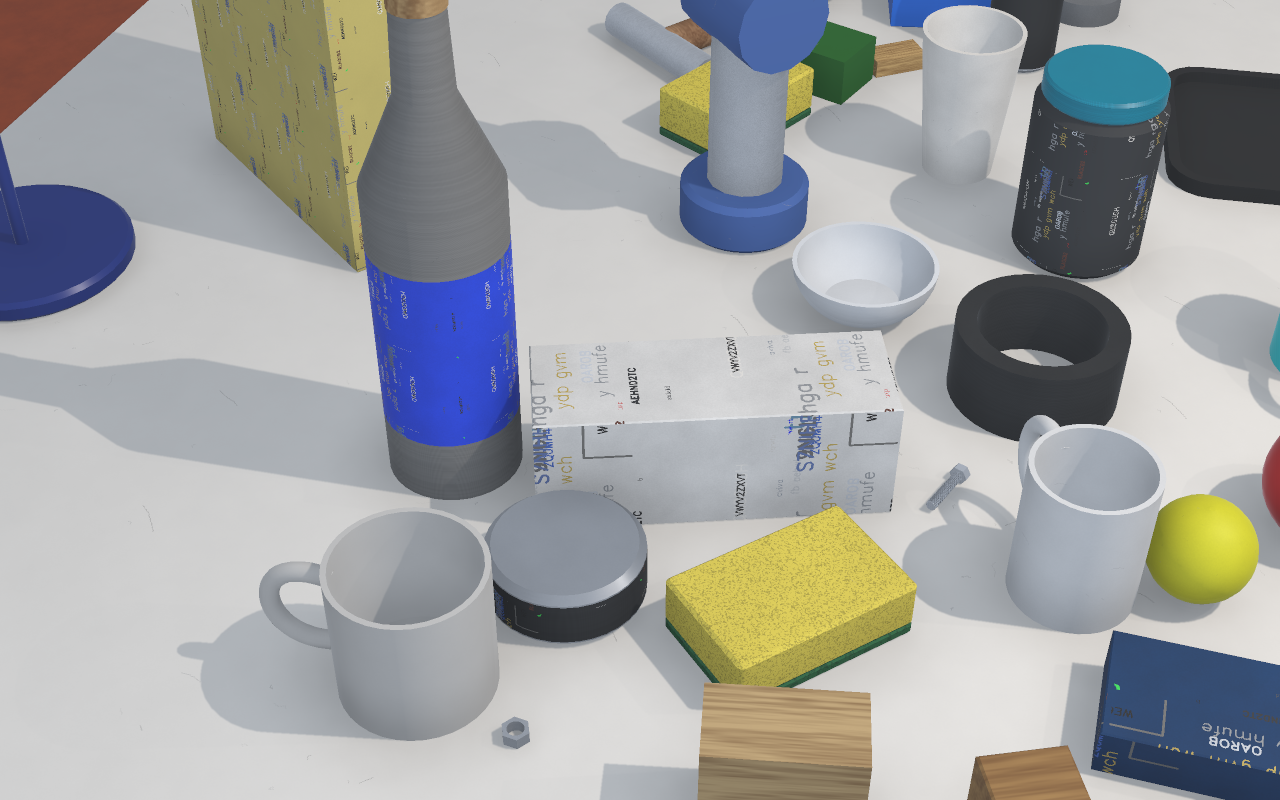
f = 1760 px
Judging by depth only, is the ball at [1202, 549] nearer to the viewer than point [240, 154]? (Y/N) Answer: Y
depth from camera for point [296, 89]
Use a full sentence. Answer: From the viewpoint of this photo, point [296, 89] is 1107 mm away.
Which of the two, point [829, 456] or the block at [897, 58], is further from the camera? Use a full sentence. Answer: Seen from the camera, of point [829, 456] and the block at [897, 58] the further one is the block at [897, 58].
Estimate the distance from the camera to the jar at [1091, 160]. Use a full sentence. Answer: The jar at [1091, 160] lies at roughly 1078 mm from the camera.
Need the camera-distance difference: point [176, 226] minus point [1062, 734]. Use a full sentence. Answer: With point [1062, 734] set to zero depth, point [176, 226] sits at 329 mm.
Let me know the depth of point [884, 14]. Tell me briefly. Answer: Point [884, 14] lies at roughly 1414 mm from the camera.
